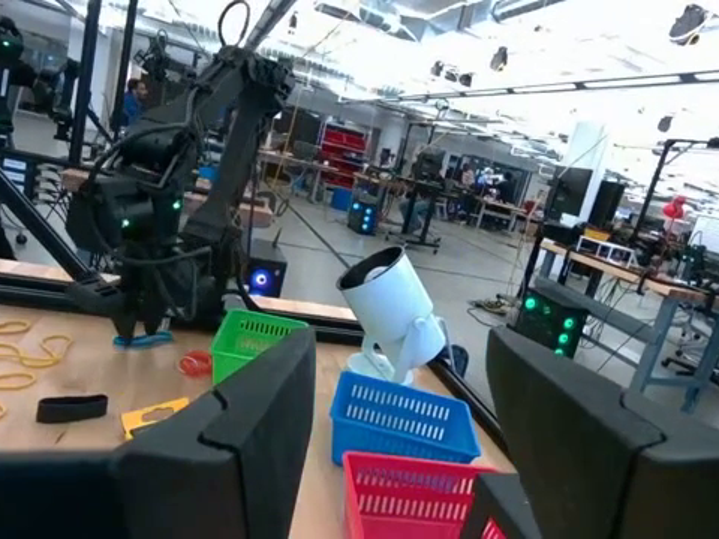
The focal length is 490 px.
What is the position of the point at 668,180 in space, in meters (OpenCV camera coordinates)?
(2.322, -0.669, 3.616)

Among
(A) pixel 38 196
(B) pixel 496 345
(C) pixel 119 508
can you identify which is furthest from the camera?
(A) pixel 38 196

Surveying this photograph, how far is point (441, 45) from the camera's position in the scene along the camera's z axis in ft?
16.062

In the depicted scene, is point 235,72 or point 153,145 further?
point 235,72

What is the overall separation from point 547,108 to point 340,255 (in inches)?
105.66

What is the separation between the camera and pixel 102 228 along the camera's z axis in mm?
493

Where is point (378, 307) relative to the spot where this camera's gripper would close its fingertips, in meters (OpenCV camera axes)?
(0.014, 0.033, 0.541)

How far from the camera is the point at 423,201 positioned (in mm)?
5495

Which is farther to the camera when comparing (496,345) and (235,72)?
(235,72)

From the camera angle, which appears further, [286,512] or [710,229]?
[710,229]

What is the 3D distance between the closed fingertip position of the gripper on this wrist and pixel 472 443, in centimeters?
43.6

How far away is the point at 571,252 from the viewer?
3353mm

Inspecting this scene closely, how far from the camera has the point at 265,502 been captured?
6.9 centimetres

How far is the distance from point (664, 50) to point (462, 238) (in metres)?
2.542

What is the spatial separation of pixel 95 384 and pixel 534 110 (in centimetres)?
524.2

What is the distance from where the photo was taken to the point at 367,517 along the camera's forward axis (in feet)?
1.407

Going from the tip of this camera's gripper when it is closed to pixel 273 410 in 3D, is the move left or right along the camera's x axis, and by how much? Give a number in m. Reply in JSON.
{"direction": "left", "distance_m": 0.024}

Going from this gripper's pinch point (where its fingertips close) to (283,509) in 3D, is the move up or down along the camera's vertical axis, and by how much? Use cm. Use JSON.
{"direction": "down", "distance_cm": 2.2}

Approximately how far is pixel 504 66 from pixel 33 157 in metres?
4.393

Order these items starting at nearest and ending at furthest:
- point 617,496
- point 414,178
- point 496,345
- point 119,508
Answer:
point 119,508, point 617,496, point 496,345, point 414,178

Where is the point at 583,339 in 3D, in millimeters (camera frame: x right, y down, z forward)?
(1728, 536, 3742)

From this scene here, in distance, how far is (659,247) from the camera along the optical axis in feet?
10.677

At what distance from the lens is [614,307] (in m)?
3.355

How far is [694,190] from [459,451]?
393.6cm

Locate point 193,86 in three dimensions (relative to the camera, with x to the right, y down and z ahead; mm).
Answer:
(-205, -228, 603)

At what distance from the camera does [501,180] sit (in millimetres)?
5290

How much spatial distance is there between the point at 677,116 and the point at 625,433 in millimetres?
5270
